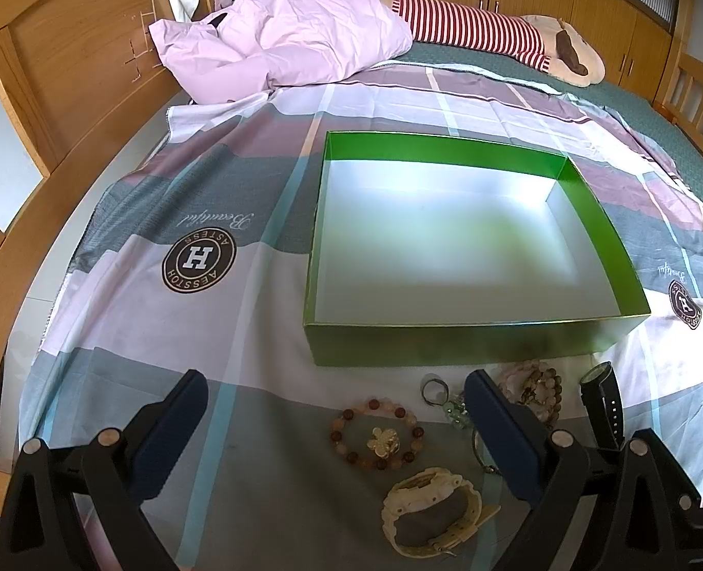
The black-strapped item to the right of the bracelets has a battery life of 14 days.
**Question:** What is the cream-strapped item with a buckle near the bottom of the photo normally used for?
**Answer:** It looks like a wristwatch, which is worn on the wrist to tell the time.

**Question:** Compared with the pink crumpled quilt at pixel column 282, row 42, is the cream watch at pixel column 430, row 513 closer to the camera? True or false?
**Answer:** True.

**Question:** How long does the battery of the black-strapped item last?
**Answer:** Its battery lasts 14 days.

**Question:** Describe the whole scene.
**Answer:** A robot gripper reaches over a bed covered with a patterned sheet in grey, white and mauve. An open container sits in the middle, with bracelets and other wrist accessories laid out in front of it. Bedding and a soft toy lie toward the far end, with wooden furniture around the bed.

**Question:** For my depth test, please say which of the striped plush toy at pixel column 487, row 33 and the empty green box at pixel column 463, row 339 is the farther object.
**Answer:** The striped plush toy.

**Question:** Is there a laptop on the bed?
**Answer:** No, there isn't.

